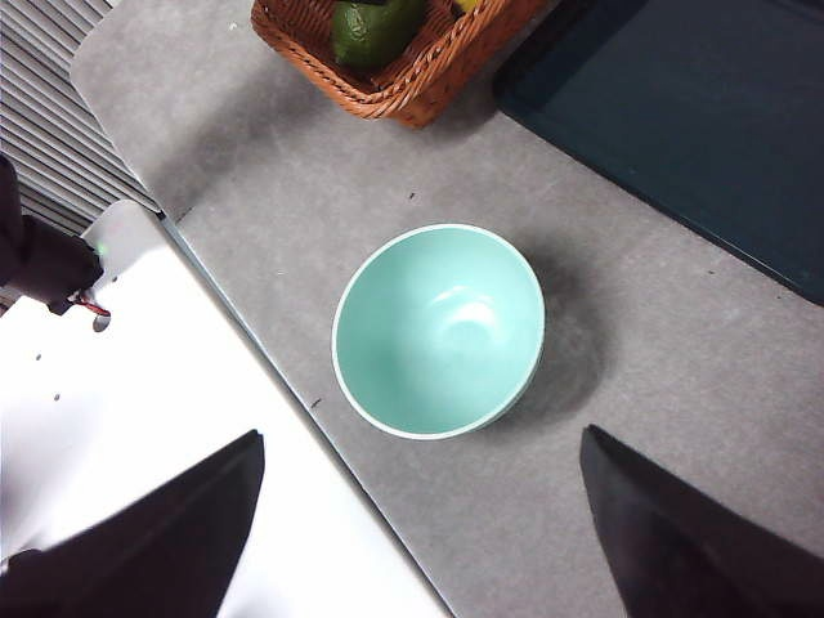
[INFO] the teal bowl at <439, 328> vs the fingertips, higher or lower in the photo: higher
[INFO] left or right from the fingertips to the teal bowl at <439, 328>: right
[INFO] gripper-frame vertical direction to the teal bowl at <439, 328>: down
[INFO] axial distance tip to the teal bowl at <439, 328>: 229 millimeters
